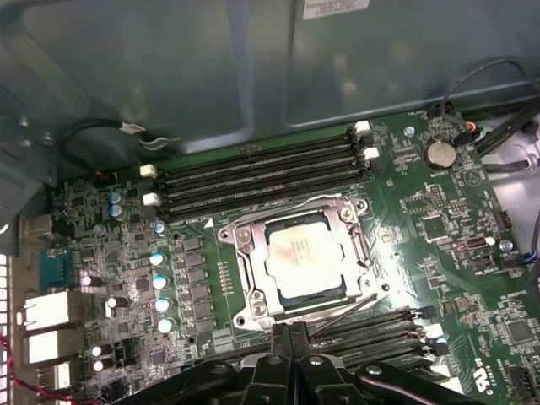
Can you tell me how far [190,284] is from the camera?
21.7 centimetres

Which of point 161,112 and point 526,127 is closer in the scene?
point 161,112

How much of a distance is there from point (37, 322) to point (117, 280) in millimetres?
49

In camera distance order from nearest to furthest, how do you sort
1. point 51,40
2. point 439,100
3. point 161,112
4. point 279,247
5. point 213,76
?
point 51,40
point 213,76
point 161,112
point 279,247
point 439,100

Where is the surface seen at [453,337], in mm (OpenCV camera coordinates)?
(116, 82, 208)

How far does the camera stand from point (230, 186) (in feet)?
0.76

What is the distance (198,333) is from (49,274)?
0.10m

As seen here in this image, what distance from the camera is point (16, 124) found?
0.547 ft

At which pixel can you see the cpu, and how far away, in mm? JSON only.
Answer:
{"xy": [303, 256], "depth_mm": 215}

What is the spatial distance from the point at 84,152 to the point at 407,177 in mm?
217

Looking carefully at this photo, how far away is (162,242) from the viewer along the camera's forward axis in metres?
0.23

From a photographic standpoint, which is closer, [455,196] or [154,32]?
[154,32]

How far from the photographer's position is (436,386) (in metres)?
0.09

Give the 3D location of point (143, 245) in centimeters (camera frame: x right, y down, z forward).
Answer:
(-8.4, 2.6, 22.5)

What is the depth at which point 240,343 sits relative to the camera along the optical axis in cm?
20.7

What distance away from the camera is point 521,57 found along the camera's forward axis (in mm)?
222

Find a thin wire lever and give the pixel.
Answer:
(337,316)

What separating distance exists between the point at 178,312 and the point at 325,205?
0.12 metres

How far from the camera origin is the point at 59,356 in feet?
0.59
